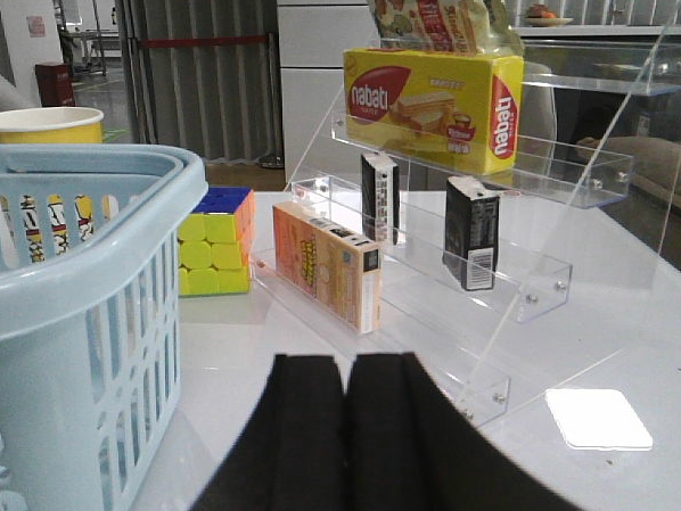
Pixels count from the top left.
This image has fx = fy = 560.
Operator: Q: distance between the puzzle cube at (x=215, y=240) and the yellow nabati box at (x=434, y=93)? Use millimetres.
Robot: I'd say 251 mm.
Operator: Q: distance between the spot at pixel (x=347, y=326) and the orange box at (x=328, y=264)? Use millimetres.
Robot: I'd say 59 mm.
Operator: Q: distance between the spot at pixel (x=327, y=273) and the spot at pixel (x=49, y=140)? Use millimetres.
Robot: I'd say 284 mm.
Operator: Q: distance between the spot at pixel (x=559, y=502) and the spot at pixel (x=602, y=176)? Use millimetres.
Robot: I'd say 353 mm.
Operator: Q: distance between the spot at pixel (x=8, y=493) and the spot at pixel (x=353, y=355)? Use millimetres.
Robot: I'd say 281 mm.
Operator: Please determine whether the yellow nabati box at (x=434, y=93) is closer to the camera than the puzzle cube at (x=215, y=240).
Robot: yep
